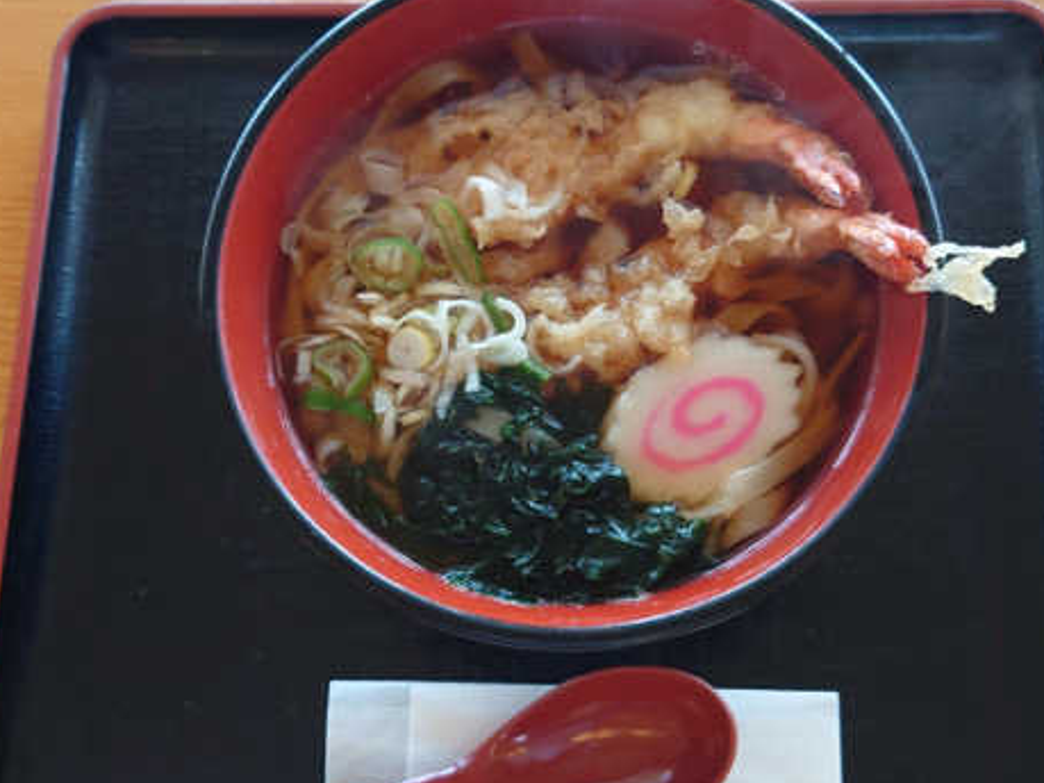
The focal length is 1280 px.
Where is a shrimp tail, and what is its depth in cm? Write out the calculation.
Pixel: (801, 158)
Edges: (740, 119), (870, 201)
Size in pixels = sqrt((870 - 740)^2 + (201 - 119)^2) = 154 px
Physical size ≈ 3.9 cm
Depth = focal length * physical size / size in pixels = 1280 * 3.9 / 154 = 32.4 cm
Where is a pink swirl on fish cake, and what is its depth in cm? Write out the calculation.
Pixel: (703, 426)
Edges: (644, 451), (763, 394)
Size in pixels = sqrt((763 - 644)^2 + (451 - 394)^2) = 132 px
Physical size ≈ 3.5 cm
Depth = focal length * physical size / size in pixels = 1280 * 3.5 / 132 = 33.9 cm
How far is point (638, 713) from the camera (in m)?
0.314
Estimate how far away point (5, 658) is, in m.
0.333
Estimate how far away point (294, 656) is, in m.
0.331
